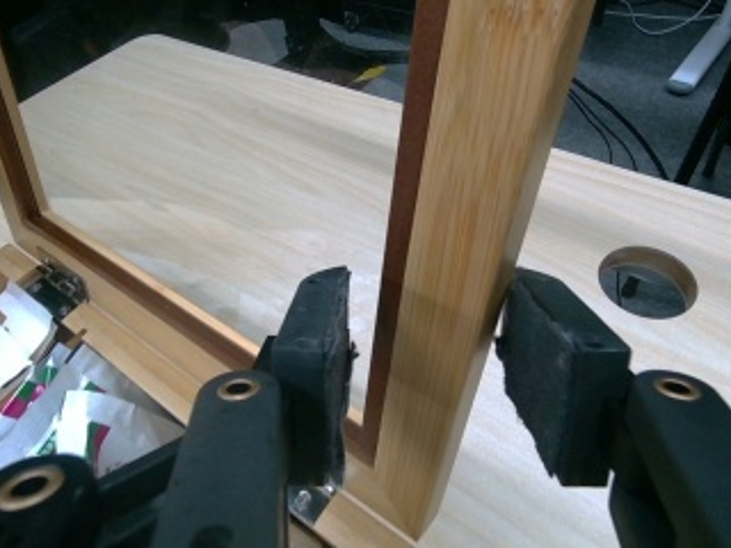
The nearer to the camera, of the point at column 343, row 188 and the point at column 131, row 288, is the point at column 131, row 288.
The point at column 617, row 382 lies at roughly 70 mm from the camera.
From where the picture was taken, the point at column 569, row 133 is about 1316 mm away.
